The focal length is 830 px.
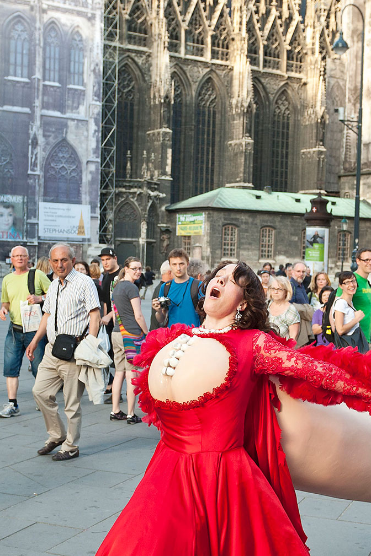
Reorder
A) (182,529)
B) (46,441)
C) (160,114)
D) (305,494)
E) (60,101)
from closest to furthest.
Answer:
(182,529)
(305,494)
(46,441)
(60,101)
(160,114)

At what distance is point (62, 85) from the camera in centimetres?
3991

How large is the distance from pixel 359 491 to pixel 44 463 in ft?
12.9

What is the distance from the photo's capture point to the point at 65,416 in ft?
27.8

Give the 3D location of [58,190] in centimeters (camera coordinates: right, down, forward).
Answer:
(-606, -419, 4008)

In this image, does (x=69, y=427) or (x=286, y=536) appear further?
(x=69, y=427)

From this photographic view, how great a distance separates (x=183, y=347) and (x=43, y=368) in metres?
4.30

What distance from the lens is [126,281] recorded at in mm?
8736

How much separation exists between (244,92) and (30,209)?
18076 mm

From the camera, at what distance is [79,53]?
1592 inches

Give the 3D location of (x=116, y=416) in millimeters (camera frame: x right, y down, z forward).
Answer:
(-735, 1490, 8955)

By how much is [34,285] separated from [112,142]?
124 ft

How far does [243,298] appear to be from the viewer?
307 cm

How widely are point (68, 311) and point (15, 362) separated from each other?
7.03 ft

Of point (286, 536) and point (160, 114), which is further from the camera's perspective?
point (160, 114)

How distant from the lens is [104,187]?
45332mm

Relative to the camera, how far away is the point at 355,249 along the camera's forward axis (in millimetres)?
27088

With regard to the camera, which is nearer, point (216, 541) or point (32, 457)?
point (216, 541)

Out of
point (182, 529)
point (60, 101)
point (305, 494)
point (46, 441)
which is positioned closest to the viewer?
point (182, 529)

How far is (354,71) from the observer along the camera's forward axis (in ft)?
172

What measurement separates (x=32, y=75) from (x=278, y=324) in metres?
34.6

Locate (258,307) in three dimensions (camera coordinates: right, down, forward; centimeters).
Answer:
(27, 11, 309)

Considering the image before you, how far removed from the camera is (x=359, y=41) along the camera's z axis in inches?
1947
